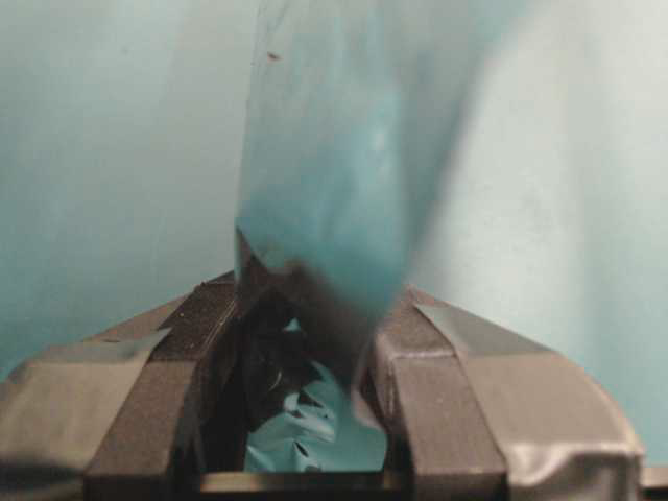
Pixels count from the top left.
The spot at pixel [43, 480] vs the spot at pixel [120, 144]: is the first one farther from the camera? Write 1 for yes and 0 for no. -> 0
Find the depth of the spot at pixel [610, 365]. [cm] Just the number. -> 17.0
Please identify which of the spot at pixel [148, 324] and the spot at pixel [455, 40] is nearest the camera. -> spot at pixel [148, 324]
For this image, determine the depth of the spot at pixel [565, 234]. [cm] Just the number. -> 18.7
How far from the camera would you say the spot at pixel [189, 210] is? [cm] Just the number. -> 17.7
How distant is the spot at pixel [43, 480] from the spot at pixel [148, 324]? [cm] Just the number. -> 3.6
